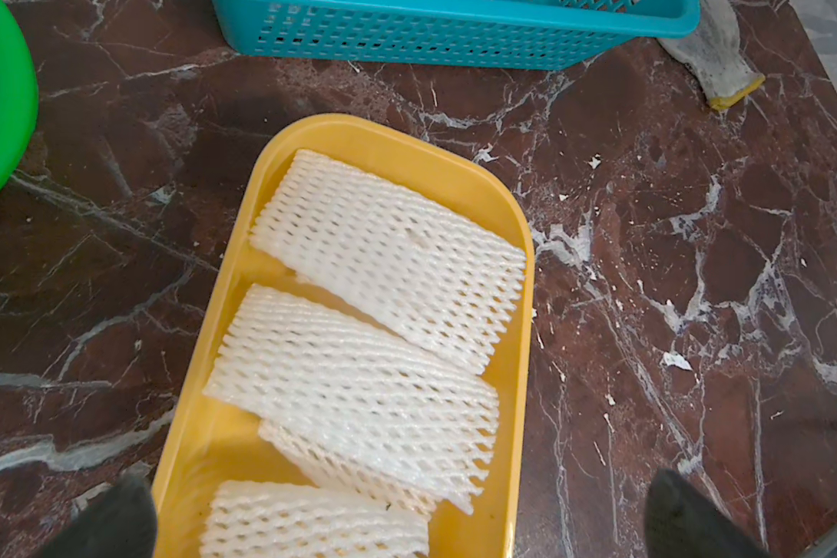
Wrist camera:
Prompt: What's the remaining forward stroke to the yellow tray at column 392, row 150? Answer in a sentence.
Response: Moving straight along its axis, the tool tip reaches the level of the yellow tray at column 392, row 150 after 21.4cm.

